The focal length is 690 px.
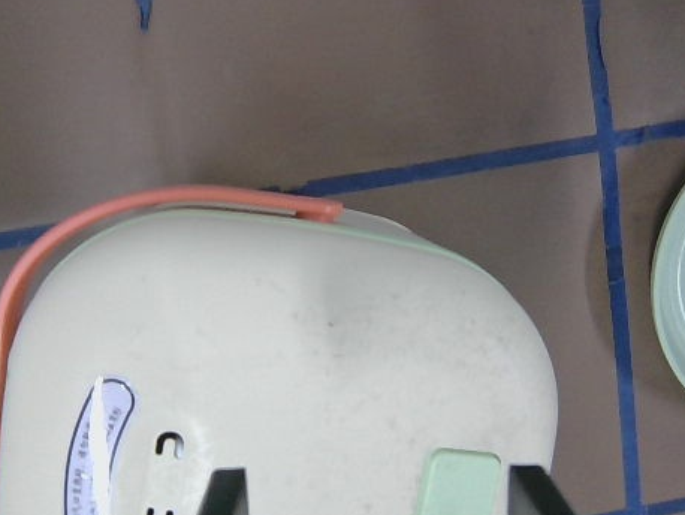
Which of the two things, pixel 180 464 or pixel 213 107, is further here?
pixel 213 107

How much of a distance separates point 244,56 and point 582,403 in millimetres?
283

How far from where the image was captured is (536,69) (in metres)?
0.383

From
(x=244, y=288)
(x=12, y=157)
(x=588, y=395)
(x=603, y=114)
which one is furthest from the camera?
(x=588, y=395)

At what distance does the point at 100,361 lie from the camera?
204mm

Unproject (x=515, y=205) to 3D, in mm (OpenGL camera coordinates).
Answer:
(98, 29, -395)

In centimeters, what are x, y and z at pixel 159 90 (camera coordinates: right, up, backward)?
(-9.8, 8.9, -36.6)

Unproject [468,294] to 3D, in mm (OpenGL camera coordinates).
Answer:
(40, -12, -221)

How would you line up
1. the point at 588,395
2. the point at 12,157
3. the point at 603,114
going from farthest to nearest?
the point at 588,395 > the point at 603,114 > the point at 12,157

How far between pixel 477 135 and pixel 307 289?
0.212 meters

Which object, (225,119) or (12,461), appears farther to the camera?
(225,119)

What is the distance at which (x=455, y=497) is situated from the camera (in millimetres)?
221

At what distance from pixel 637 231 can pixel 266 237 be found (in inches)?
10.69

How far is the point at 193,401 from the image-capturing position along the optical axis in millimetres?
208

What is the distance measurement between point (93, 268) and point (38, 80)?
0.200m

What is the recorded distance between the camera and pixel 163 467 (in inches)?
8.28

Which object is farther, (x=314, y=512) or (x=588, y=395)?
(x=588, y=395)

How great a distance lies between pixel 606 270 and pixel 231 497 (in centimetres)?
32.3

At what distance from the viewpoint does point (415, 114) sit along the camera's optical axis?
1.250 feet

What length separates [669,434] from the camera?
1.409 feet

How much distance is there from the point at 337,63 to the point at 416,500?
0.781 ft

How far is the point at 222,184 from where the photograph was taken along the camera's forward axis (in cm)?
37.8

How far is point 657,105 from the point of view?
39.2 centimetres
